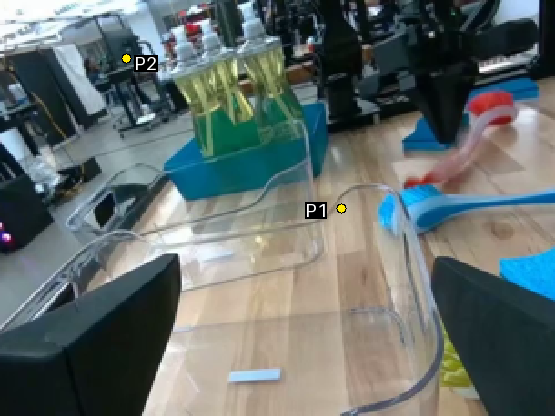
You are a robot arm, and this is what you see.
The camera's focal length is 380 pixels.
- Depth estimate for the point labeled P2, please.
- ~4.877 m
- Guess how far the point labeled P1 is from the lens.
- ~0.474 m
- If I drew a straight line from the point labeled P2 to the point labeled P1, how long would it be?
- ~5.230 m
